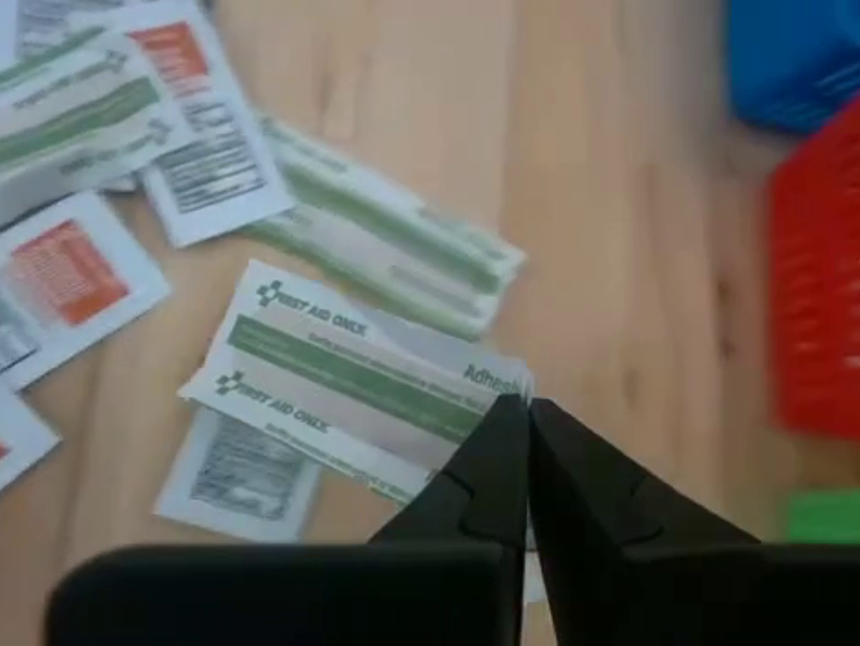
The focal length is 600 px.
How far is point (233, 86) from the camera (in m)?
0.16
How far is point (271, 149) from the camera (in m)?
0.16
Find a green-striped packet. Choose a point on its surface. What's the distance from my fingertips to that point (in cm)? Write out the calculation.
Where the fingertips would meet: pixel (527, 418), depth ≈ 10.9 cm
Green-striped packet: pixel (63, 121), depth ≈ 14.5 cm
Forward = object depth - fingertip depth = 14.5 - 10.9 = 3.6 cm
Right of the fingertips ≈ -11.0 cm
Down from the fingertips ≈ -6.7 cm
Straight-line distance = √(forward² + right² + down²) = √(3.6² + (-11.0)² + (-6.7)²) = 13.4 cm
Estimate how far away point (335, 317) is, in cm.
15.7
